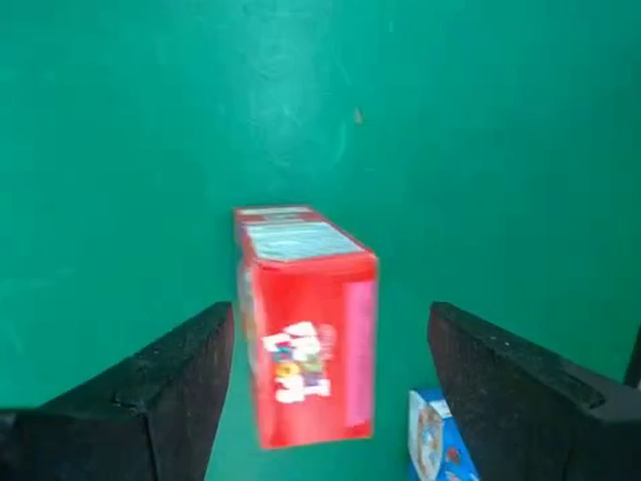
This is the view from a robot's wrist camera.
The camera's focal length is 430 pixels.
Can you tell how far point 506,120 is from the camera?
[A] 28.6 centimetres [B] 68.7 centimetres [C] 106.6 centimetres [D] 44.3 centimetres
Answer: [A]
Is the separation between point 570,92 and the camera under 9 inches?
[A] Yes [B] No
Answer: [B]
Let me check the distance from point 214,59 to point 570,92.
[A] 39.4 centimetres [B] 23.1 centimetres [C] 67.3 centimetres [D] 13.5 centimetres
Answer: [B]
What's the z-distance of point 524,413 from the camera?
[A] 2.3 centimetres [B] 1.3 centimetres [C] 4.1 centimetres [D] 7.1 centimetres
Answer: [D]
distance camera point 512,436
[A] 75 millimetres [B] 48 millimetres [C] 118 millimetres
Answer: [A]
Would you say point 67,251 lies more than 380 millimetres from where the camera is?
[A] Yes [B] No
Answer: [B]
